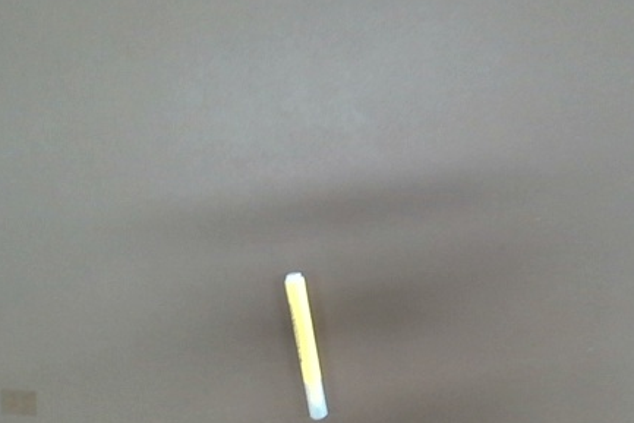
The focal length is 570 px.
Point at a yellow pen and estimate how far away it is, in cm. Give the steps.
Position in the image: (305, 346)
Endpoints: (293, 272), (320, 419)
Size in pixels = √((320 - 293)² + (419 - 272)²) = 149 px
Real size ≈ 13.6 cm
Depth = focal length × real size / size in pixels = 570 × 13.6 / 149 = 52.0 cm
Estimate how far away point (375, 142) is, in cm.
46.4
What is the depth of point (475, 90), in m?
0.460
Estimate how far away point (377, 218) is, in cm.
47.8
